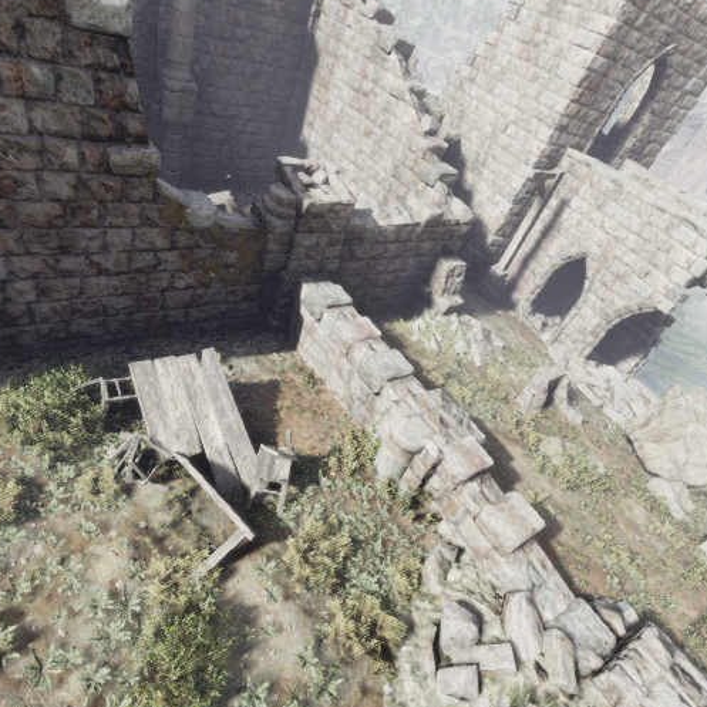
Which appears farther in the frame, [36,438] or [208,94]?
[208,94]

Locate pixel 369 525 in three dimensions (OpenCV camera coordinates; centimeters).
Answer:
(25, 288, 752)

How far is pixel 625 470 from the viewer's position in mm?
10878

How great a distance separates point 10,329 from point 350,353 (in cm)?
617

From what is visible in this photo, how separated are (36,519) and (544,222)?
16.7 m

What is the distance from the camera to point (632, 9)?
42.8 feet

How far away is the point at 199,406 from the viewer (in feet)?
25.3

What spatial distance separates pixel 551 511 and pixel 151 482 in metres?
7.34

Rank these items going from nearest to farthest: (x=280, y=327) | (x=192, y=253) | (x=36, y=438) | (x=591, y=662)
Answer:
(x=591, y=662), (x=36, y=438), (x=192, y=253), (x=280, y=327)

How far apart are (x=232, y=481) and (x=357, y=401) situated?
3044 millimetres

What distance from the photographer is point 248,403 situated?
29.4ft

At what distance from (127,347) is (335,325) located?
14.2ft

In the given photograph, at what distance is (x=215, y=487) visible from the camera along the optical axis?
707cm

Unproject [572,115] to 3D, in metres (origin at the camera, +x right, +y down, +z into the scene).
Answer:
(6.87, -7.45, 14.73)

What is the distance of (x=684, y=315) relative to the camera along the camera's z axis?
33550 millimetres

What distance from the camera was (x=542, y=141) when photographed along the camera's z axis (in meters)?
15.0

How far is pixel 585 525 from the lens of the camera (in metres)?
9.01

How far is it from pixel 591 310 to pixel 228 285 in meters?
11.7

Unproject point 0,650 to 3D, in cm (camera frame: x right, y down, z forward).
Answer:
(-390, 329, 484)

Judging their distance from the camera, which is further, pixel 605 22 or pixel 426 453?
pixel 605 22

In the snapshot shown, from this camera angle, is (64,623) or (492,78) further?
(492,78)

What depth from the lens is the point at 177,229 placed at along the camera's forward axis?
843 centimetres

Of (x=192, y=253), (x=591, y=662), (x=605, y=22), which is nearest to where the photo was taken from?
(x=591, y=662)
